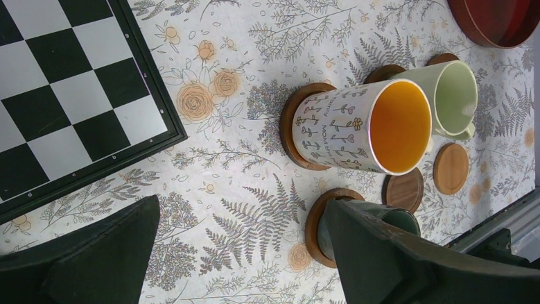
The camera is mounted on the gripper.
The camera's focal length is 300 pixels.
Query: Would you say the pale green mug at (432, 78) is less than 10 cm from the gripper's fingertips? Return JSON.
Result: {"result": false}
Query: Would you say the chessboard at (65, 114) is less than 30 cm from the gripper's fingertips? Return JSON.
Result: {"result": true}
